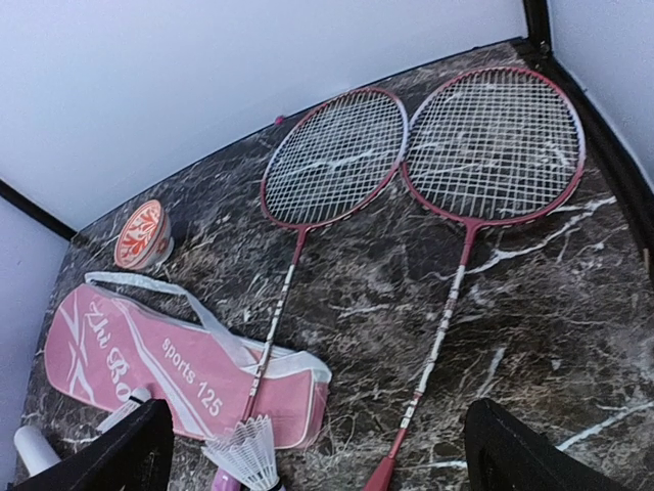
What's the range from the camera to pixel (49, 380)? 51.9 cm
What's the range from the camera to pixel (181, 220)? 54.2 cm
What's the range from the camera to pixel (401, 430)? 22.7 cm
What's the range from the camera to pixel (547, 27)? 37.2 cm
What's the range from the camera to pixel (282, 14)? 41.8 cm
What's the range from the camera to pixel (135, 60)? 46.1 cm
